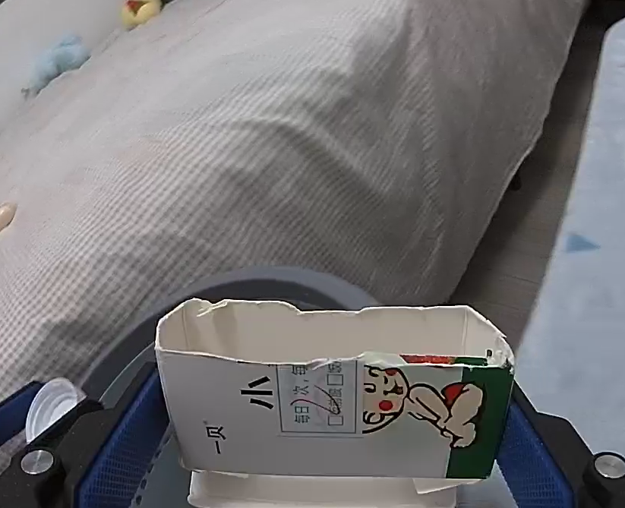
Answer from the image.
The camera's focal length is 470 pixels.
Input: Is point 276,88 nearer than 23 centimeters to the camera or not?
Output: no
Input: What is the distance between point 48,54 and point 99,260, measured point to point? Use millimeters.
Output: ~1457 millimeters
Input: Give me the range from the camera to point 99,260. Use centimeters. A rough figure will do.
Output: ~31 centimeters
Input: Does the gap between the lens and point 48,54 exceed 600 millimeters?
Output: yes
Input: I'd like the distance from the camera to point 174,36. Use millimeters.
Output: ~782 millimeters
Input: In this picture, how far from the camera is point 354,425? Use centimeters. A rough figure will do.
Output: ~10 centimeters
